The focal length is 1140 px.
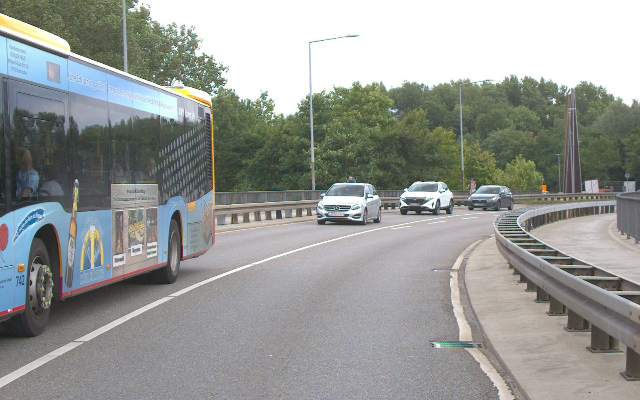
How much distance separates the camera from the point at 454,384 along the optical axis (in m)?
8.84

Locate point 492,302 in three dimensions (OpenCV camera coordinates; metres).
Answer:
(2.20, 1.33, 14.38)

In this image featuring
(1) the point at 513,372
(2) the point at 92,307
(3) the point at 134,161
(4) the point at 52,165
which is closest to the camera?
(1) the point at 513,372

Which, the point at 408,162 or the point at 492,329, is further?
the point at 408,162

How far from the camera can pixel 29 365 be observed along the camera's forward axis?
30.0 ft

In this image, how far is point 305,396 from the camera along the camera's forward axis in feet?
26.7

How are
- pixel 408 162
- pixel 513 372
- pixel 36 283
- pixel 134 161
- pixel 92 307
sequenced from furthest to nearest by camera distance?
pixel 408 162
pixel 134 161
pixel 92 307
pixel 36 283
pixel 513 372

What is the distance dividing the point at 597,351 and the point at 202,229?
960cm

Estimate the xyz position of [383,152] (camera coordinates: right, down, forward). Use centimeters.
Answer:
(458, -302, 7999)

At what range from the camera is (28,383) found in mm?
8399

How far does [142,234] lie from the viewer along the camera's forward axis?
47.4ft

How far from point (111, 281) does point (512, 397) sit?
6.36m

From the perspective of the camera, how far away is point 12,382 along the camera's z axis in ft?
27.6

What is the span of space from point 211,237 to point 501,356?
9403 millimetres

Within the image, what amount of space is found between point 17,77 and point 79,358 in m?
2.57

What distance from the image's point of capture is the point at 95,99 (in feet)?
41.0

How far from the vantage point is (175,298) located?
48.7 ft

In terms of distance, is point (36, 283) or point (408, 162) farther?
point (408, 162)

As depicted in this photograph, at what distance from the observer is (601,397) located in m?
7.81

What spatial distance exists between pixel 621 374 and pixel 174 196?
8.79 metres

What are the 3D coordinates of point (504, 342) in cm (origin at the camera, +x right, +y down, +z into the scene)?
(176, 137, 1078)

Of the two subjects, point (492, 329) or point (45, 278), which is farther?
point (492, 329)

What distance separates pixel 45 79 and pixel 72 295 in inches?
87.5
